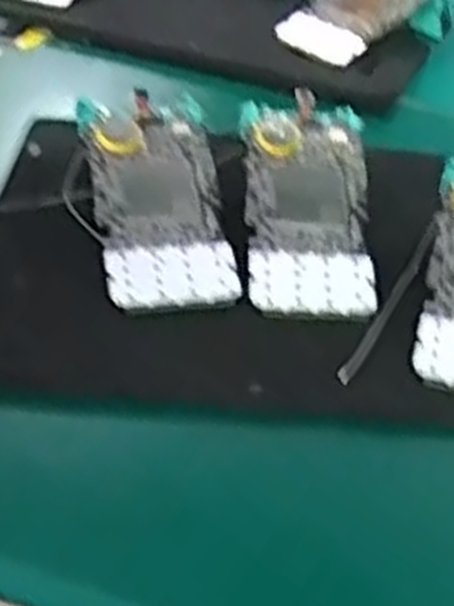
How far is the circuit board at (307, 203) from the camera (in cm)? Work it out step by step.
Opposite edges: (300, 88), (313, 317)
True span ≈ 12.8 cm
Apparent span = √((313 − 300)² + (317 − 88)²) = 229 px
Focal length ≈ 1020 px
Depth = focal length × true span ÷ apparent span = 1020 × 12.8 ÷ 229 = 57.0 cm
